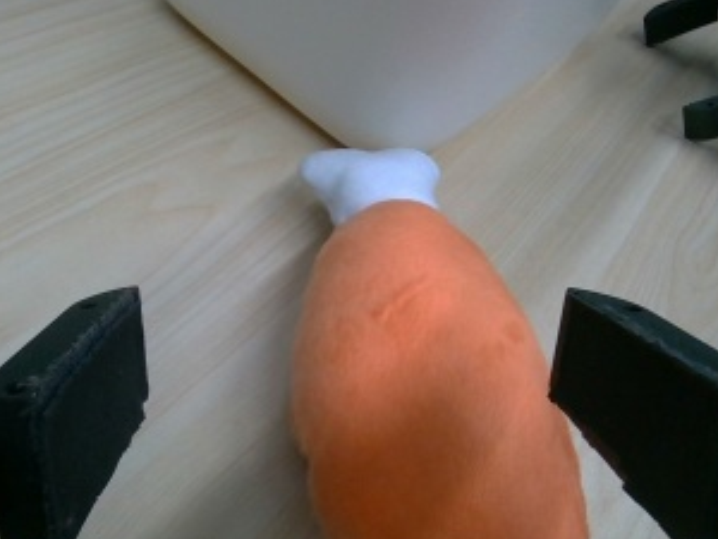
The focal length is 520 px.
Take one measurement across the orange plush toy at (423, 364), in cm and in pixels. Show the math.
True span: about 6.4 cm
Endpoints: (292, 386), (538, 345)
Span in the image = sqrt((538 - 292)^2 + (386 - 345)^2) = 249 px
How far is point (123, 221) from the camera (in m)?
0.184
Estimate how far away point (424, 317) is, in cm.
13.0
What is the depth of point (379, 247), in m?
0.145
